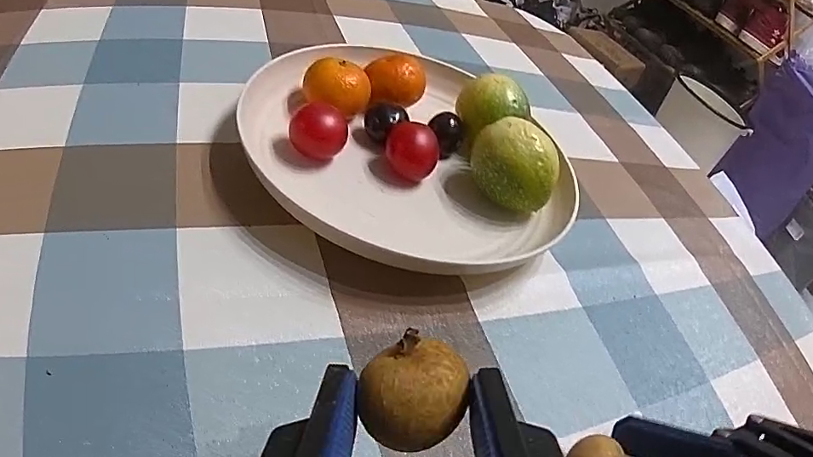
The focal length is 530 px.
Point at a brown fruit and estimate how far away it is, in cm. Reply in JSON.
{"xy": [413, 391], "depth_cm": 11.6}
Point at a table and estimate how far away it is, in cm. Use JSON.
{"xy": [88, 267], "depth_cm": 21.0}
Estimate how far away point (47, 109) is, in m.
0.269
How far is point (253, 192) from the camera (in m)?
0.276
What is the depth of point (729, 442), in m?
0.186
